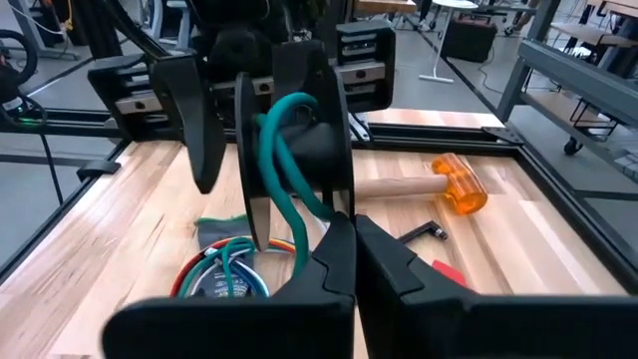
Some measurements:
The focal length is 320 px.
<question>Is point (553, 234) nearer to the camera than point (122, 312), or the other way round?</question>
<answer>point (122, 312)</answer>
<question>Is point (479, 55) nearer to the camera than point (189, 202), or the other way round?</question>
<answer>point (189, 202)</answer>
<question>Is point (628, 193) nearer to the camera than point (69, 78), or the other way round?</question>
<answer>point (628, 193)</answer>
